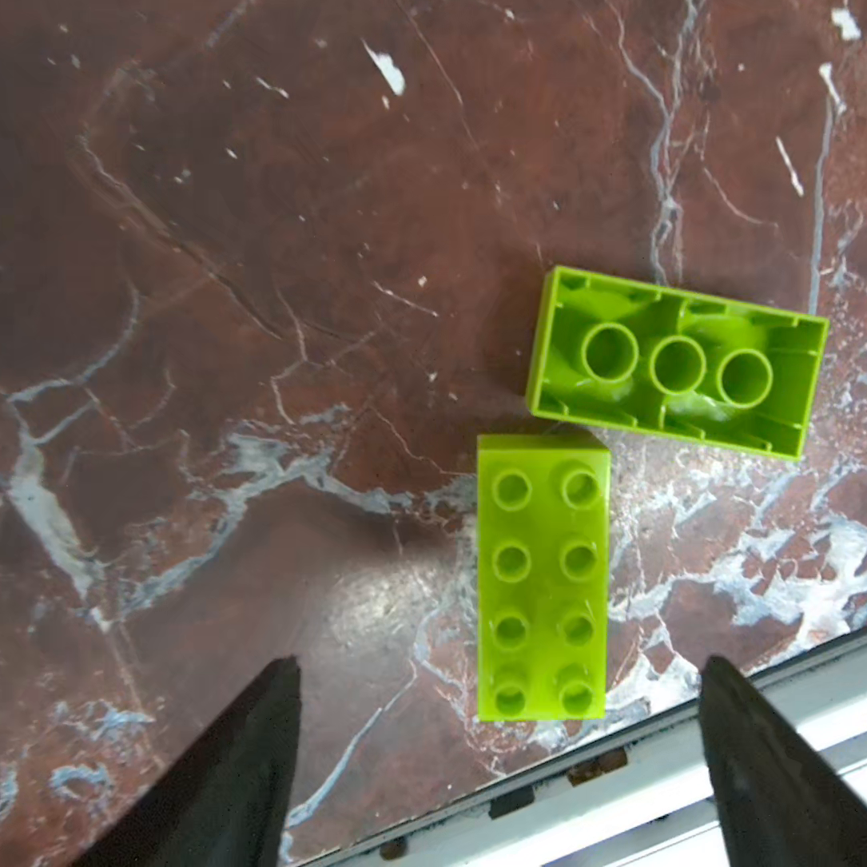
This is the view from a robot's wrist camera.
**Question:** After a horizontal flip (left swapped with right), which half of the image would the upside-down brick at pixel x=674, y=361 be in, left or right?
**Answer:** Left.

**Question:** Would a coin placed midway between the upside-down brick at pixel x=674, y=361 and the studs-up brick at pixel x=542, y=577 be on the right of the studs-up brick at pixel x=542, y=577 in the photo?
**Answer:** Yes.

